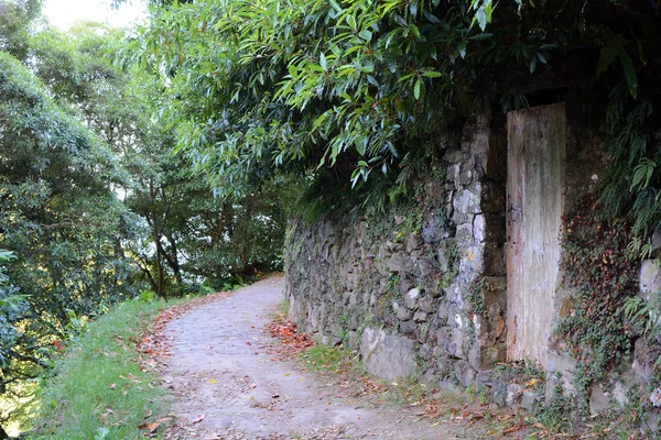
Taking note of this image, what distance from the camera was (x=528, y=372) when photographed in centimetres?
460

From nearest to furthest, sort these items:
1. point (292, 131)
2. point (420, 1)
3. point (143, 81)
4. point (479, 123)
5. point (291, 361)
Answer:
point (420, 1), point (479, 123), point (292, 131), point (291, 361), point (143, 81)

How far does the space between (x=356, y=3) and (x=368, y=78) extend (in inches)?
22.3

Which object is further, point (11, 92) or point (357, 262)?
point (11, 92)

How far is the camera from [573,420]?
13.0 ft

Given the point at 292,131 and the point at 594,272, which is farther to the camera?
the point at 292,131

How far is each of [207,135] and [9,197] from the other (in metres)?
7.27

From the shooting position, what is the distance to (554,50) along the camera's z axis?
4.01 meters

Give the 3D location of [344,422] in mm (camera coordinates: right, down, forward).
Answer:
(121, 1793, 5020)

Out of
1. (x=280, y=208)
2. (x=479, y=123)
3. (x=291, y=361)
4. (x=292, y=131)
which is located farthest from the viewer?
(x=280, y=208)

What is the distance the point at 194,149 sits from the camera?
305 inches

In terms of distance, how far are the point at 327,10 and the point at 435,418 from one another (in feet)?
11.1

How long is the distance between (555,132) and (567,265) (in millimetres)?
1020

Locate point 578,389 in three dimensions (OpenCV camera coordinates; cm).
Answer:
(171, 117, 392)

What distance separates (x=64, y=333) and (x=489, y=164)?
9.36m

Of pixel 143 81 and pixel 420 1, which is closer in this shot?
pixel 420 1

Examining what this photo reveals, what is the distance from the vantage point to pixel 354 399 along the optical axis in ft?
18.8

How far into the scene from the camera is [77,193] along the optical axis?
13.5m

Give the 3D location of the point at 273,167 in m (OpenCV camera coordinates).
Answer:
(-0.80, -0.74, 8.03)

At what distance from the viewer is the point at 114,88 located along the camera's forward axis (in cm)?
1716

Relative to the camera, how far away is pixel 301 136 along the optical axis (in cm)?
613

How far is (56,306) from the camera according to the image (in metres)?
12.9

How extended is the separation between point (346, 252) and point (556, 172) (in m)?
3.82
